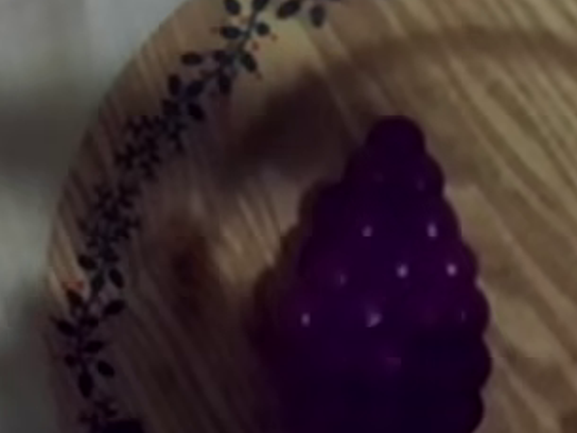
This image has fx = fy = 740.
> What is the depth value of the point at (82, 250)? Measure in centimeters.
28.4
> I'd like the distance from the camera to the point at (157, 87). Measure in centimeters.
27.5
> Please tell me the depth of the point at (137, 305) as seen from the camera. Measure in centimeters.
28.3
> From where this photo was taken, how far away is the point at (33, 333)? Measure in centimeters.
29.5
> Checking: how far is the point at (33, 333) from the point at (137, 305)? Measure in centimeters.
5.3
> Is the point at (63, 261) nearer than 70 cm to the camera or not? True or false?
true
